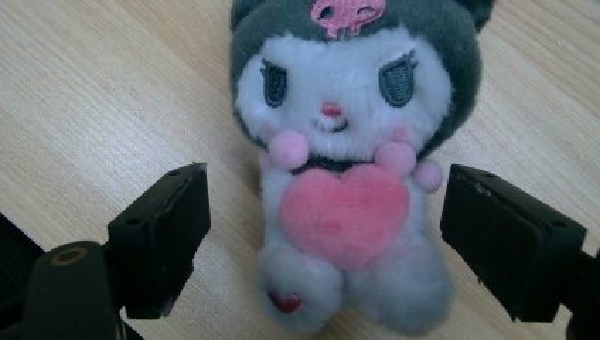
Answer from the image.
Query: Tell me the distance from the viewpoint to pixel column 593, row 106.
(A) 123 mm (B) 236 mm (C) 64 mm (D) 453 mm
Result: A
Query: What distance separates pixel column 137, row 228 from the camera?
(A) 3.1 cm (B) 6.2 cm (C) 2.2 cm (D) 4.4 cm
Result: B
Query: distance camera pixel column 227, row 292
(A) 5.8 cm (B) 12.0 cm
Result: B
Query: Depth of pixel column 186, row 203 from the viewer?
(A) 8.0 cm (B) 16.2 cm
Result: A
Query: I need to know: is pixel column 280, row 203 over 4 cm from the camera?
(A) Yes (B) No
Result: A
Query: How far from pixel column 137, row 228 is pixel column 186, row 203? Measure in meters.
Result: 0.019 m.
